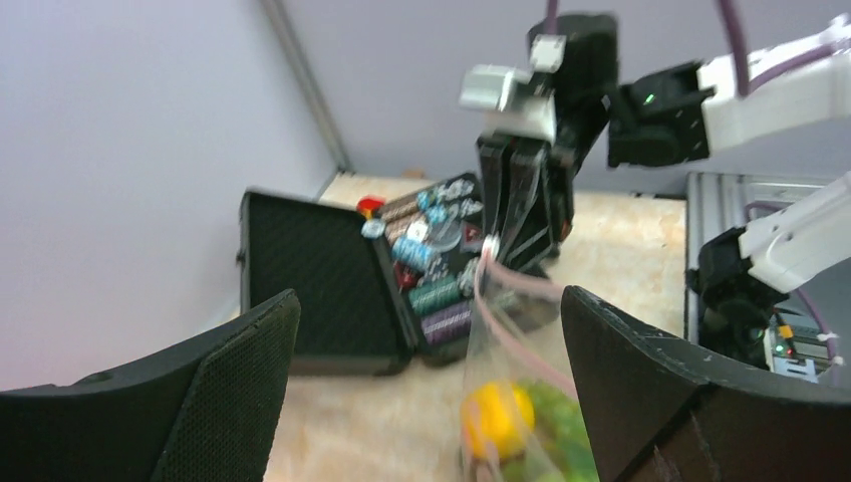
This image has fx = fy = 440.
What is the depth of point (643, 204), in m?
0.730
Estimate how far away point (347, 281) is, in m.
0.653
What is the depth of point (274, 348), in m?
0.124
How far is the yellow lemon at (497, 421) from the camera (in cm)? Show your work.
Actual span ≈ 6.6 cm
Edges: (497, 383), (497, 455)
Apparent span = 455 - 383 = 72 px
Depth = focal length × actual span / apparent span = 440 × 6.6 / 72 = 40.3 cm
